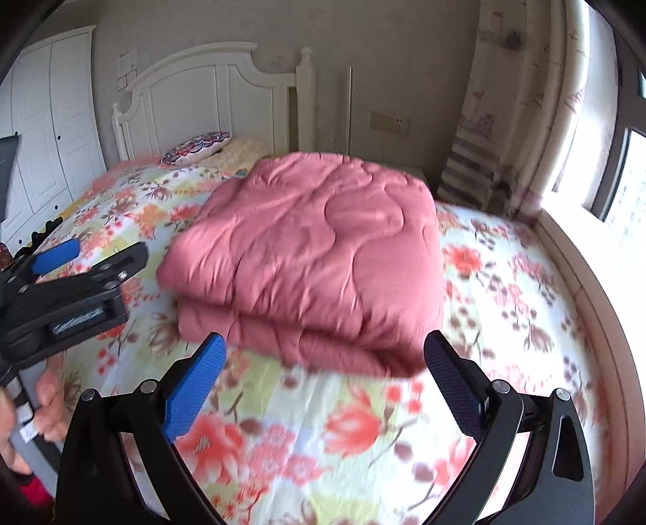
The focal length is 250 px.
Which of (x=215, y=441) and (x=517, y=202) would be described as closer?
(x=215, y=441)

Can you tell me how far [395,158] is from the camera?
1.039 meters

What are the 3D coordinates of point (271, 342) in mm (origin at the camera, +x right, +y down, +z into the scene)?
(-46, 67, 213)

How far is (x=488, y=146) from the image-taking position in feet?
2.000

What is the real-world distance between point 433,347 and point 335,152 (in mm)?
1142

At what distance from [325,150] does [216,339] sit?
1.154 m

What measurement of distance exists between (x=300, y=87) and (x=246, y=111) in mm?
304

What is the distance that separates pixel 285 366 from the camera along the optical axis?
0.727 ft

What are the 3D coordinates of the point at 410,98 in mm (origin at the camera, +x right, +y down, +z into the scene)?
(370, -722, 846)

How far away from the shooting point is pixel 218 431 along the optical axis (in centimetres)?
17.0

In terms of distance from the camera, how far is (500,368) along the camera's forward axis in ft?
0.696

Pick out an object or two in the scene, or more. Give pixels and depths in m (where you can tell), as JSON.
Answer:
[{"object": "bright window", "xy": [622, 181]}, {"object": "bedspread", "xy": [504, 282], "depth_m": 0.308}, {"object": "blanket", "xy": [315, 242], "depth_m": 0.194}]

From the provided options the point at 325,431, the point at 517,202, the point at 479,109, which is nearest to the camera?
the point at 325,431

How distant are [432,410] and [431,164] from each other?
3.580 ft

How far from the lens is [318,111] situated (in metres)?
0.980

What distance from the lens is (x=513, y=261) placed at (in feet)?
1.139

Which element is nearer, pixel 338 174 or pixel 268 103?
pixel 338 174

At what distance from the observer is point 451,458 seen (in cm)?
14.6
